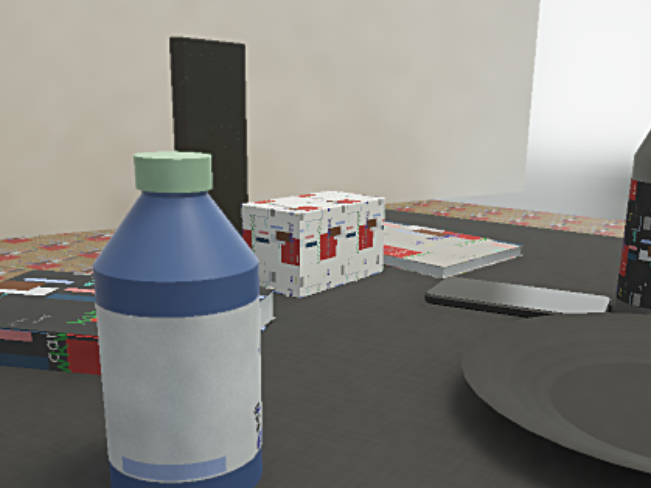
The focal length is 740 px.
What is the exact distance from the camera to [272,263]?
2.085 feet

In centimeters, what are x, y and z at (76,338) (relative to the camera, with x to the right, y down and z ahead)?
(-14.8, 5.7, 45.3)

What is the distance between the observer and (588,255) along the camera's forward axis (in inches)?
31.84

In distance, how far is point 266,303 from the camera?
55.0 cm

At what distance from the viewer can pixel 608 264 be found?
0.765 meters

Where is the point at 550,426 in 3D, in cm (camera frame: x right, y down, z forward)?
(11.3, 9.2, 35.6)

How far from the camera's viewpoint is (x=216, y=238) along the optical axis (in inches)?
11.77

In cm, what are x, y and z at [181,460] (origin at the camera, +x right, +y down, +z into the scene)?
(-5.9, 8.8, 29.9)

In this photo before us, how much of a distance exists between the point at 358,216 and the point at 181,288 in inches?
15.72

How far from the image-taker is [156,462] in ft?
0.984

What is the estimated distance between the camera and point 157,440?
29.8cm

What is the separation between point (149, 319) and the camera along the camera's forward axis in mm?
287

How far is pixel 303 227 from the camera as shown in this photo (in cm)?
61.4

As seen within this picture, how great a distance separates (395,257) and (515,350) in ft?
0.936
